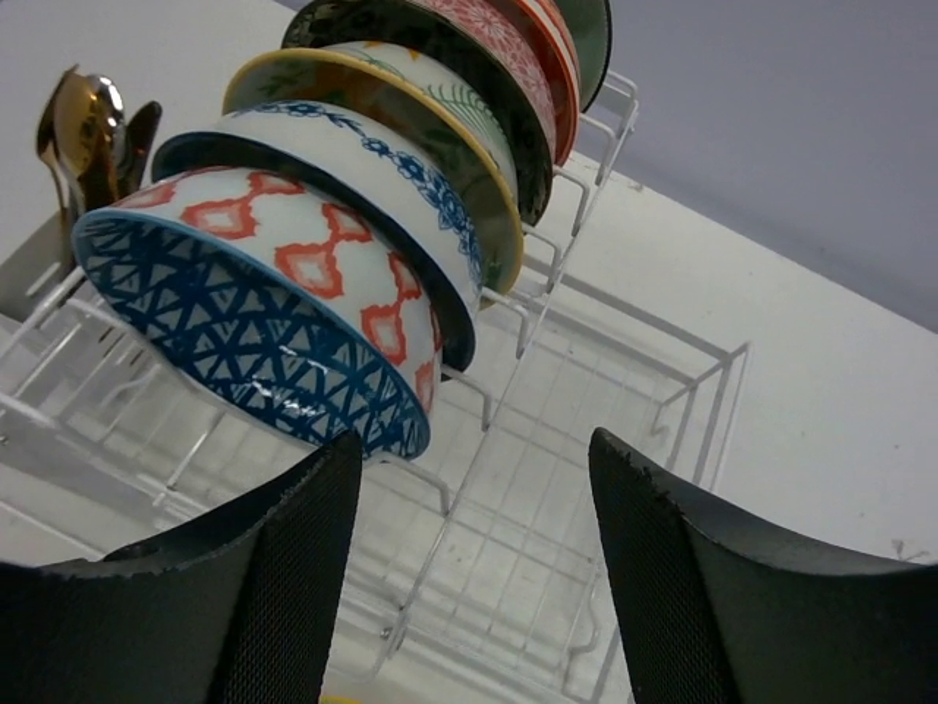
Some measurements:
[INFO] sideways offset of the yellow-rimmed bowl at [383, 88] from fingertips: left by 2.8 centimetres
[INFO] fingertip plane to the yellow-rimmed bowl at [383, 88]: 8.9 centimetres
